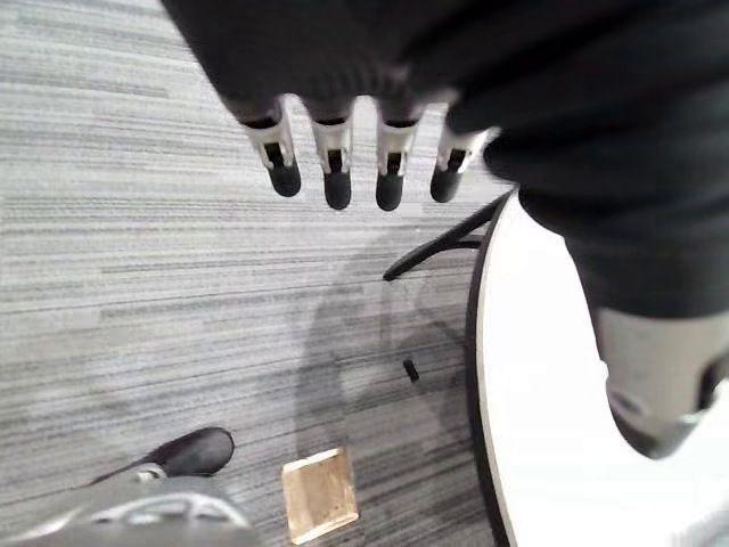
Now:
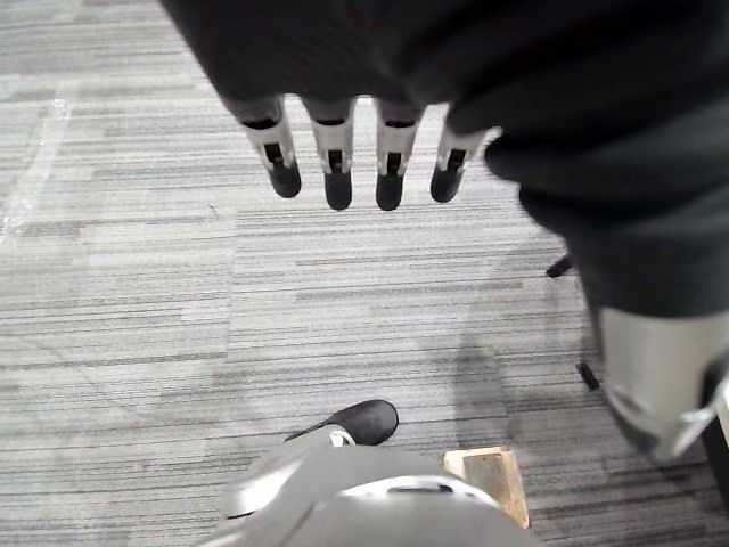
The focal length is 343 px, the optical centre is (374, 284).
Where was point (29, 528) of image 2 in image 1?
out of view
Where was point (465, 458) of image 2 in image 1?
[302, 468]
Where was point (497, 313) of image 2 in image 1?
[339, 319]
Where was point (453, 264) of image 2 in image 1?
[299, 271]
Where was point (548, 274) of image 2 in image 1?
[385, 278]
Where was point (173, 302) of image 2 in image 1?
out of view
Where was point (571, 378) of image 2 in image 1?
[398, 374]
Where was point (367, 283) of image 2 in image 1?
[199, 293]
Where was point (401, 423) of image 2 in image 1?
[238, 446]
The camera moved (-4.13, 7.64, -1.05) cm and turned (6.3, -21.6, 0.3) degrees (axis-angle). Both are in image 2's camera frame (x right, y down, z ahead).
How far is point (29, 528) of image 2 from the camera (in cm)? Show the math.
Match in image 1: out of view, so can't triangulate
Depth by eye ~ 44.7 cm
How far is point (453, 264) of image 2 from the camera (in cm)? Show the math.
Match in image 1: (299, 271)
Lens distortion: small
With the camera's turn undone = (299, 271) rotated by (-6.3, 21.6, -0.3) degrees = (430, 309)
Parallax in y = 309 - 264 = 45 px
Pixels from centre = 309 - 284 = 25 px
Depth = (focal length * move down - pixels from centre * move ahead) / parallax = (343 * 7.64 - 25 * (-1.05)) / 45 = (2620.52 - (-26.25)) / 45 = 2646.77 / 45 = 58.8 cm
